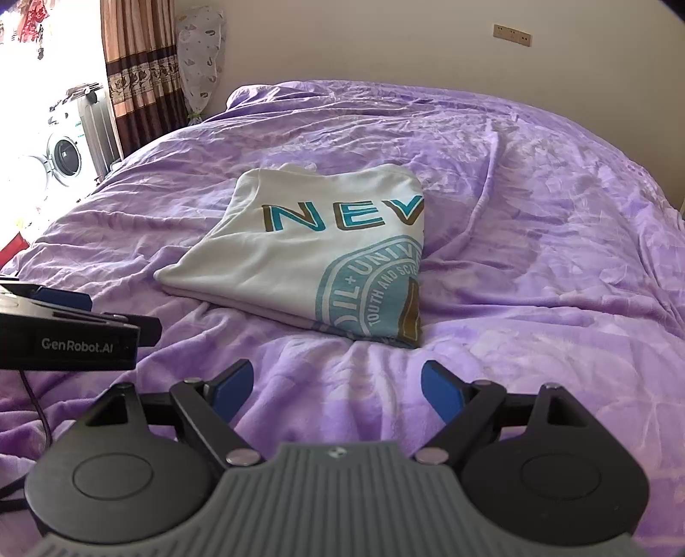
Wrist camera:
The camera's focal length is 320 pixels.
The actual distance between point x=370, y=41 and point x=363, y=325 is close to 197 cm.
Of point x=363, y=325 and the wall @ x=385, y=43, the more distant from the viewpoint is the wall @ x=385, y=43.
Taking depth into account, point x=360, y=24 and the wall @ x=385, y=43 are 20 cm apart.
